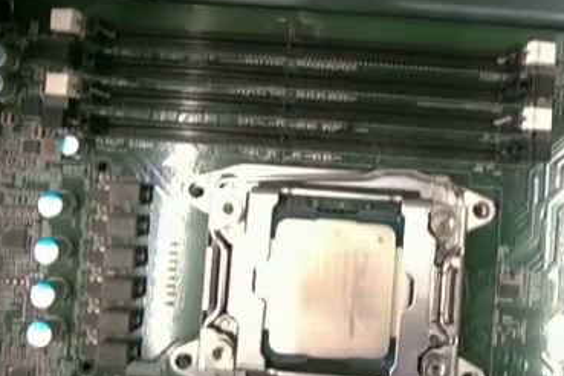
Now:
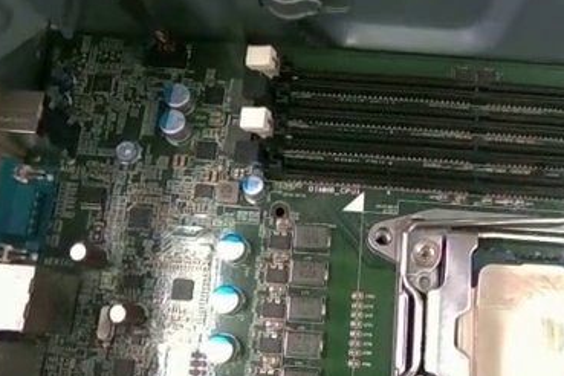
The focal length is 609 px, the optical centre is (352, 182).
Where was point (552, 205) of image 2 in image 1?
[358, 159]
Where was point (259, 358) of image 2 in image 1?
[85, 299]
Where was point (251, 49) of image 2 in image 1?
[54, 13]
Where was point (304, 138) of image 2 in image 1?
[121, 96]
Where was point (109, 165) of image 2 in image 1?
out of view
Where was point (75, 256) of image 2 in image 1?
out of view
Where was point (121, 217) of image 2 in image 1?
out of view
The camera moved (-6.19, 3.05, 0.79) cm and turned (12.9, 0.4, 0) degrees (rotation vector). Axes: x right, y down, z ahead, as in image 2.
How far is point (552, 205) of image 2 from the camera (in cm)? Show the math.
Same point in image 1: (358, 159)
Lens distortion: small
With the camera's turn undone = (358, 159) rotated by (-12.9, -0.4, 0) degrees = (354, 297)
Shift in x = 354 - 552 = -198 px
Pixels from centre = 354 - 352 = 2 px
Depth = (focal length * move right - pixels from centre * move ahead) / shift = (609 * (-6.19) - 2 * 0.79) / (-198) = (-3769.71 - 1.58) / (-198) = -3771.29 / (-198) = 19.0 cm
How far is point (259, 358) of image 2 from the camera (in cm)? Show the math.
Same point in image 1: (85, 299)
Lens distortion: small
With the camera's turn undone = (85, 299) rotated by (-12.9, -0.4, 0) degrees = (60, 451)
Shift in x = 60 - 259 = -199 px
Pixels from centre = 60 - 352 = -292 px
Depth = (focal length * move right - pixels from centre * move ahead) / shift = (609 * (-6.19) - (-292) * 0.79) / (-199) = (-3769.71 - (-230.68)) / (-199) = -3539.03 / (-199) = 17.8 cm
